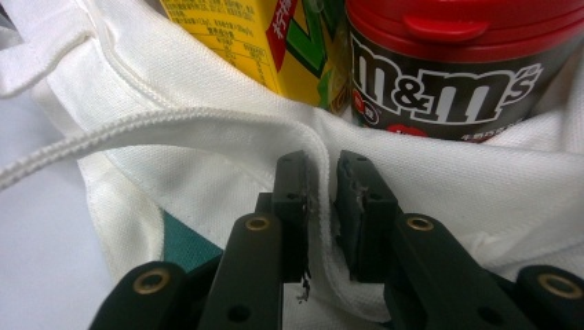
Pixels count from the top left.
Distance of the spot at pixel 303,195 from the lens in centimetres?
About 7.0cm
Distance of the spot at pixel 522,245 from the lens in centimetres?
About 8.2cm
Distance of the spot at pixel 500,179 from the lens in centimetres?
About 8.9cm
Distance of the spot at pixel 427,22 from the lens in centimetres?
About 6.7cm
Distance of the spot at pixel 237,249 from the lens in centimetres?
About 6.0cm
Distance of the spot at pixel 32,201 from the lens in centimetres?
About 15.7cm
How much distance separates the camera from the spot at pixel 343,250 in centimetres?
About 8.4cm
If you stretched a string from the spot at pixel 522,245 straight to the spot at pixel 32,201, how long would it be in centimetres?
About 21.4cm
